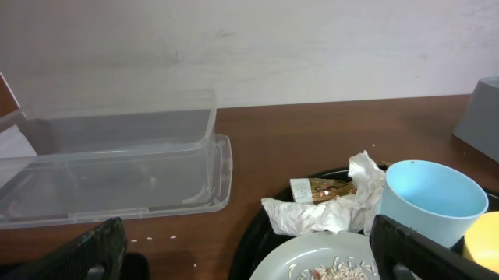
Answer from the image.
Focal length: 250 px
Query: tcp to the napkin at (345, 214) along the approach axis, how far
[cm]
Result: about 14 cm
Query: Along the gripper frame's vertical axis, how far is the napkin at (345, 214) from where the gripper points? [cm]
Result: down: 12 cm
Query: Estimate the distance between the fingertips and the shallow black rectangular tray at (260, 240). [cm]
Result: about 20 cm
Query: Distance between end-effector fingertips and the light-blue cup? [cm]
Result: about 25 cm
